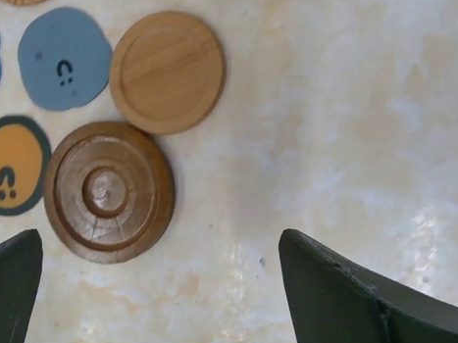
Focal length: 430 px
Q1. The black-rimmed coaster located at (9,164) and the coasters located at (166,72): which one is farther from the gripper's fingertips?
A1. black-rimmed coaster

Q2. In image coordinates, is the dark ringed coaster located at (108,191) located right or left of the black-rimmed coaster located at (9,164)?
A2. right

Q3. Image question: is the dark ringed coaster located at (108,191) up or down from the coasters located at (166,72)?
A3. down

